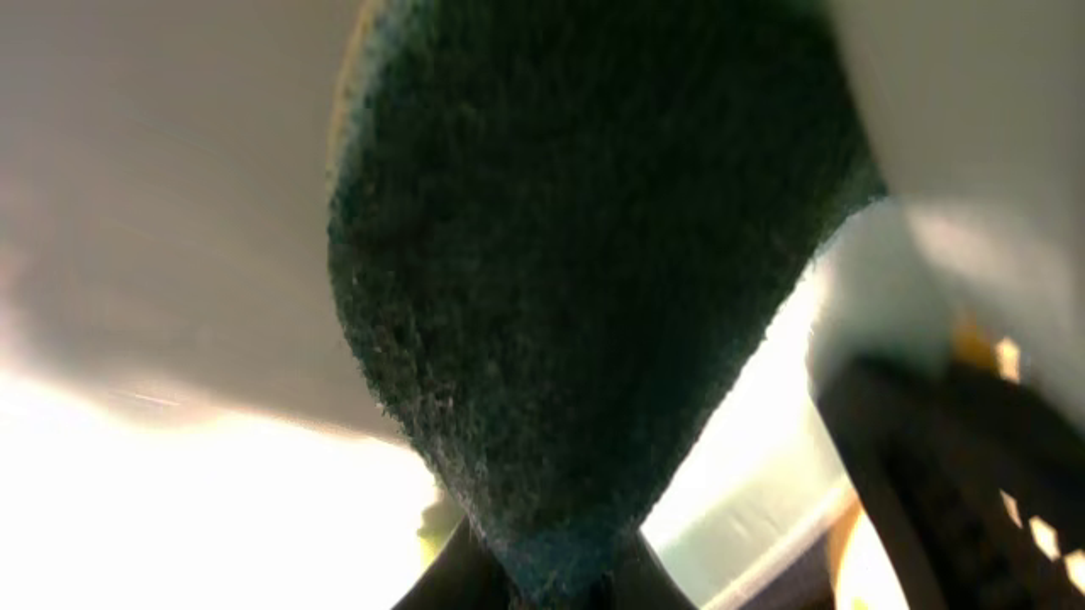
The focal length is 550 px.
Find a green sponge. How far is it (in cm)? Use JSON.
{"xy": [600, 171], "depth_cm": 6.5}
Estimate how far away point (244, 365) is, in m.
0.077
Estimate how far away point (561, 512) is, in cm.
7.1
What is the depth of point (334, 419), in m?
0.088
